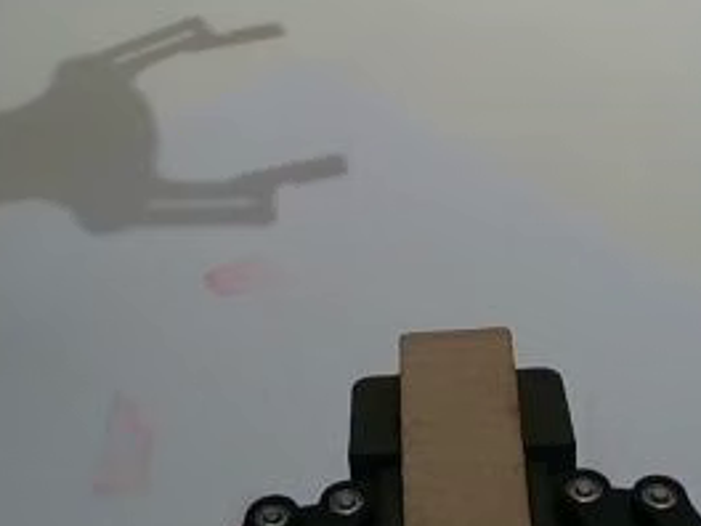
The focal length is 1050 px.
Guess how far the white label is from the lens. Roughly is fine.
not found

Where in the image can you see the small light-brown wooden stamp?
[460, 476]

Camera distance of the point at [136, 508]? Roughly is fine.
27 centimetres

